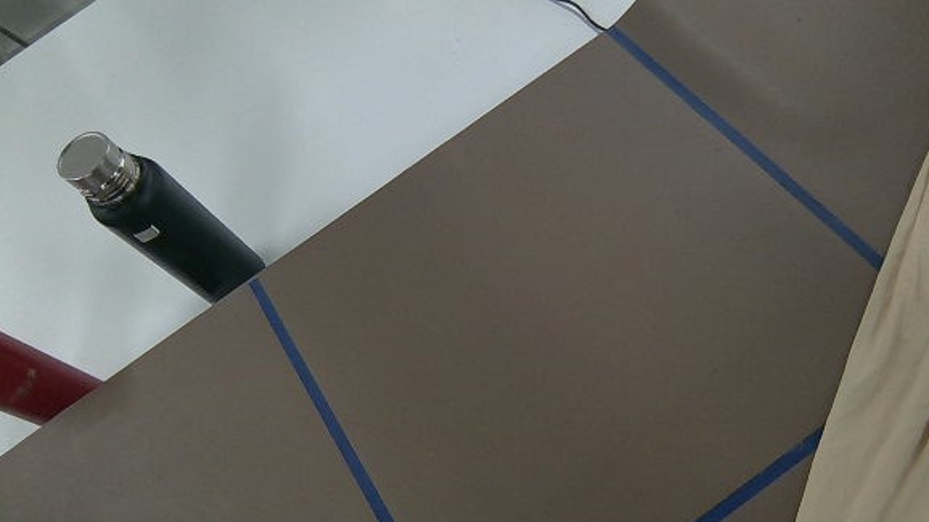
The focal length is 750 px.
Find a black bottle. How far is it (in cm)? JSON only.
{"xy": [134, 196], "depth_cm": 63.3}
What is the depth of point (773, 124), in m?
0.611
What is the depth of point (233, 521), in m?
0.584
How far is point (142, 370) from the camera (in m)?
0.664
